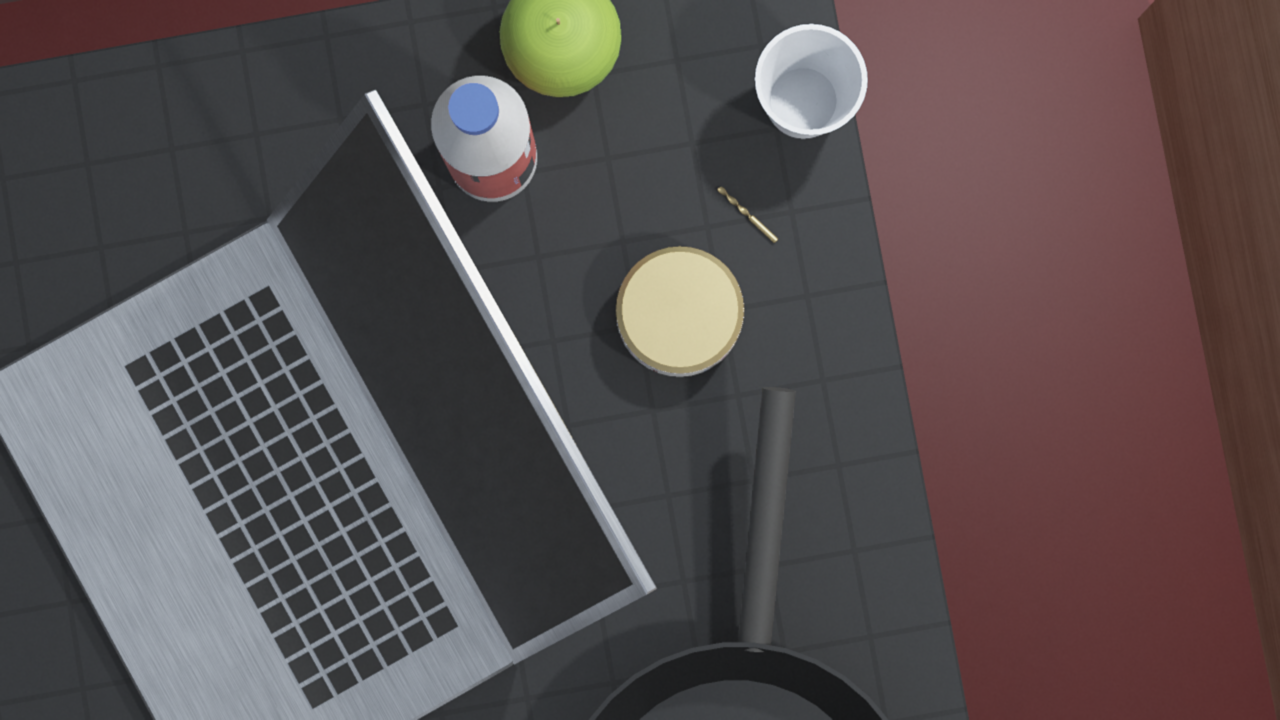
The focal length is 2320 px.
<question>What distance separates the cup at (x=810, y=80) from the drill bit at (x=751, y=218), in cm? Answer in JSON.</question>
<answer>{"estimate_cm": 10}</answer>
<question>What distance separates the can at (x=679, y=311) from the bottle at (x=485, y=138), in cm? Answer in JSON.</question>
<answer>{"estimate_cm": 20}</answer>
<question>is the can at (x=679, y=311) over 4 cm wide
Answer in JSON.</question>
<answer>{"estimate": true}</answer>
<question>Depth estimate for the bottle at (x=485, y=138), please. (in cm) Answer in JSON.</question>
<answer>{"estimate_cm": 143}</answer>
